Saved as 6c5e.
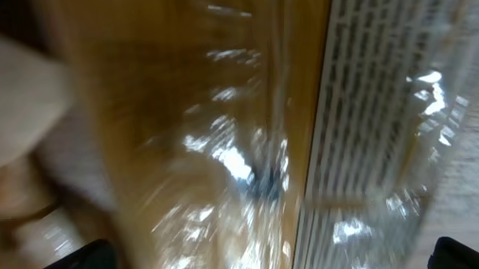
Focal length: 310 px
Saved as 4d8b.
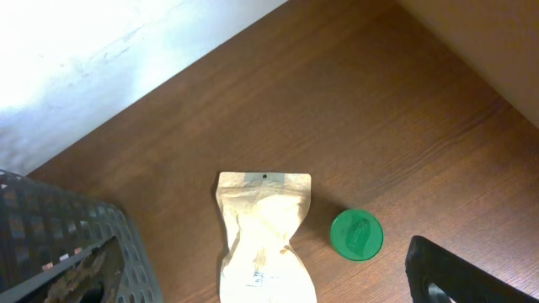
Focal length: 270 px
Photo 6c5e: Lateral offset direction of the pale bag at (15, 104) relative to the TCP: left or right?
Left
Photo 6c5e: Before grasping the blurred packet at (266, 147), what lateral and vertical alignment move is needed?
Left: 0.5 cm, up: 3.0 cm
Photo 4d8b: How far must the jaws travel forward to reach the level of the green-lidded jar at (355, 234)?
20.1 cm
